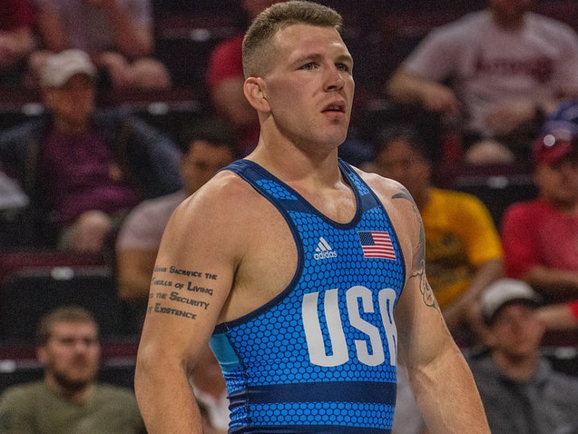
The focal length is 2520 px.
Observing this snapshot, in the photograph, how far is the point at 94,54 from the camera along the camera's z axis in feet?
53.0

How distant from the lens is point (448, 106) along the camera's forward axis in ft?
50.2

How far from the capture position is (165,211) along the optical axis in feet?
42.2

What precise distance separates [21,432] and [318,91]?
4701mm

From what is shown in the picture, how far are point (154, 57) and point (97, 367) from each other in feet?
19.4

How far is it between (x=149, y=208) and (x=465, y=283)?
1.73 metres

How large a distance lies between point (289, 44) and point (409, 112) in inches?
358

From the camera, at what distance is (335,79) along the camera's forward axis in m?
6.17

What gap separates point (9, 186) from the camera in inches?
532

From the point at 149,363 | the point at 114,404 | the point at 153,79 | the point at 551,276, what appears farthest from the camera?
the point at 153,79

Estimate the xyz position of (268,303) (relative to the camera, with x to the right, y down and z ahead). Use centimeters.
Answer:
(-5, 20, 595)

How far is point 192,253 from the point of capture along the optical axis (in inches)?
232

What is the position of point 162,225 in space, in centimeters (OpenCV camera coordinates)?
(-64, 4, 1282)

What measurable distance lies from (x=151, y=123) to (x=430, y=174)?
5.76 ft

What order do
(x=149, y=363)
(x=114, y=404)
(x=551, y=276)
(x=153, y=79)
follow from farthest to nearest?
(x=153, y=79)
(x=551, y=276)
(x=114, y=404)
(x=149, y=363)

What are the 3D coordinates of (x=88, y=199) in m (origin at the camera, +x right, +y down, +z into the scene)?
(-1.11, -0.10, 13.96)

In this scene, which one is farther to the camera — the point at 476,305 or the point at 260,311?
the point at 476,305

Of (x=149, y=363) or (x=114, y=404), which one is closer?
(x=149, y=363)

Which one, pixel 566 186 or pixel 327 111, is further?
pixel 566 186

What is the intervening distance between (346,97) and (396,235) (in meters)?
0.43

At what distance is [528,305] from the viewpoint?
11712mm

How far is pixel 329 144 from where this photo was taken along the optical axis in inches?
246

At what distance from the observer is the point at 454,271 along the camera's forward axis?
13.4m
